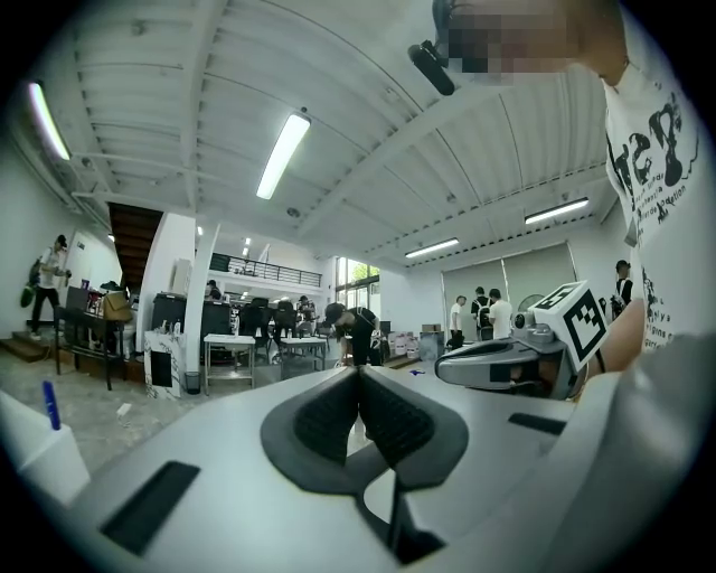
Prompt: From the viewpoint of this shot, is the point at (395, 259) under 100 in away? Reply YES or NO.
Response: NO

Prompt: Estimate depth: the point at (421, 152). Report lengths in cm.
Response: The distance from the camera to the point at (421, 152) is 172.5 cm.

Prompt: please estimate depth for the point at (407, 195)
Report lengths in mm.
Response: The estimated depth of the point at (407, 195) from the camera is 2525 mm.

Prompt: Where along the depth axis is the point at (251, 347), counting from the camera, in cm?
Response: The z-distance from the camera to the point at (251, 347) is 235.4 cm.

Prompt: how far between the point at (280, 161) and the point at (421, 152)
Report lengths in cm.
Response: The 3D distance between the point at (280, 161) and the point at (421, 152) comes to 164.8 cm.

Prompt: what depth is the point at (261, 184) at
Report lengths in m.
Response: Relative to the camera, the point at (261, 184) sits at a depth of 1.712 m.

